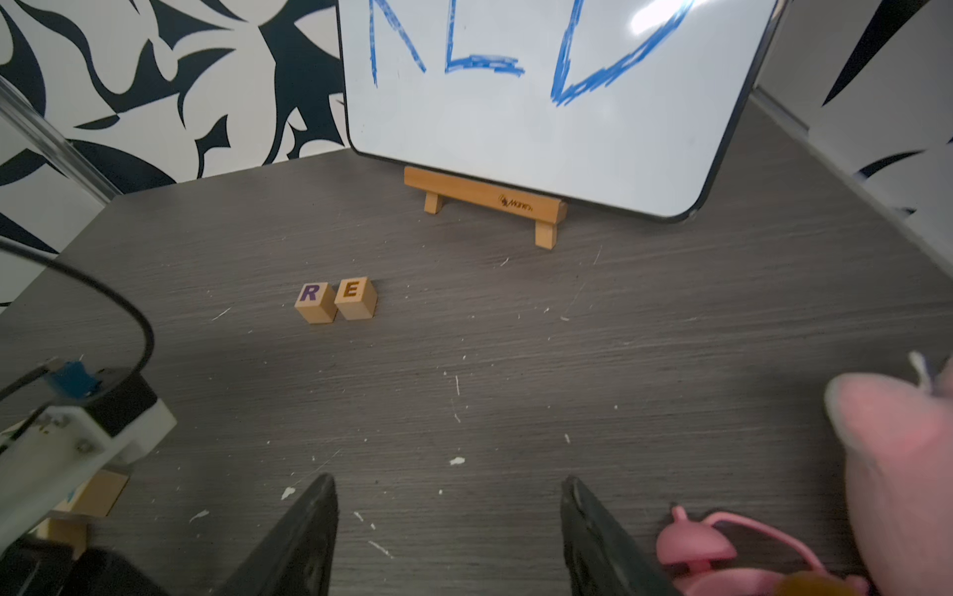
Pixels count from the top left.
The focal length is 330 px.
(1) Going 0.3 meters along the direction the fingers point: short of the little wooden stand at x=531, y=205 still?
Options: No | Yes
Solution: No
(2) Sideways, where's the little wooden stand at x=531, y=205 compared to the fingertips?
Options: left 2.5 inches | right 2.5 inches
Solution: right 2.5 inches
